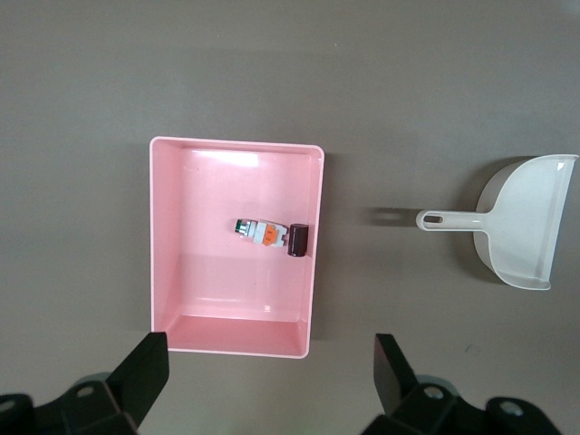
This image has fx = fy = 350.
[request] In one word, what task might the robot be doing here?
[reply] Tidying
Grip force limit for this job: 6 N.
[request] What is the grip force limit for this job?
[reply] The grip force limit is 6 N.
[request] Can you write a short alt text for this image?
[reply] A pink tray with a small bottle-like item inside sits beside a white dustpan on a plain grey surface, with dark gripper fingers below.
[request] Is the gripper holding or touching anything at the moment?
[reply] No, the gripper's dark fingers are open and empty.
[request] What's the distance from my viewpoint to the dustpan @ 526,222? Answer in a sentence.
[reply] It's 60 centimetres away.
